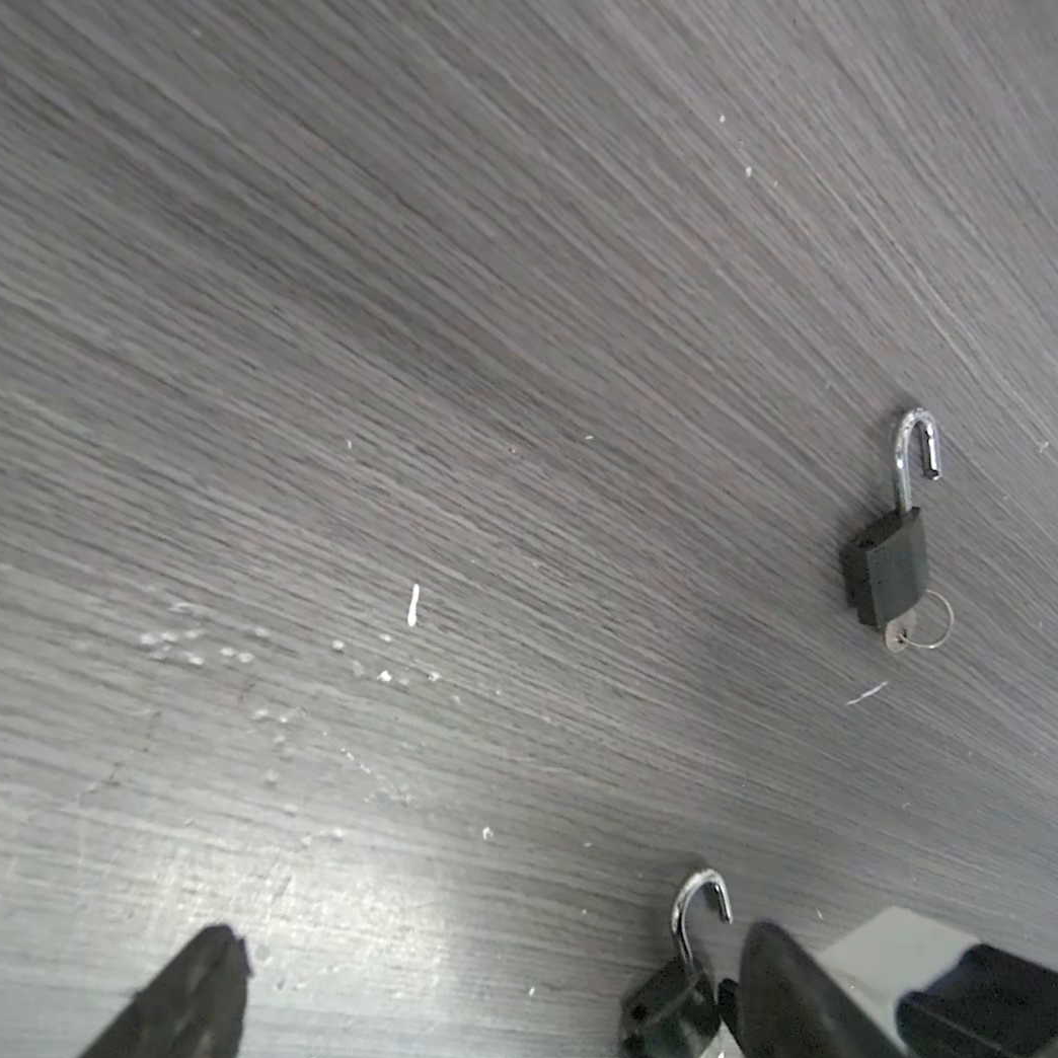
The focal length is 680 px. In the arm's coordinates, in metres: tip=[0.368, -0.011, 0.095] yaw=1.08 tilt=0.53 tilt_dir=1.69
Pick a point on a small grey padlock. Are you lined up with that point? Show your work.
Small grey padlock: at (887, 563)
Where the gripper would land: (330, 744)
Error right in the image: about 0.186 m
Error up in the image: about 0.031 m
Image right, in the arm's axes = (cos(yaw), sin(yaw)) = (cos(1.08), sin(1.08)) = (0.471, 0.882)
Image up, in the arm's axes = (-sin(yaw), cos(yaw)) = (-0.882, 0.471)
Move = error right * image right + error up * image up = 0.186 * (0.471, 0.882) + 0.031 * (-0.882, 0.471) = (0.060, 0.179) m
Goal = tip + move = (0.368, -0.011) + (0.060, 0.179) = (0.428, 0.168) m
Distance to move = sqrt(0.060^2 + 0.179^2) = 0.189 m
Lined up (within 0.02 m)? 0.189 >= 0.02, so no
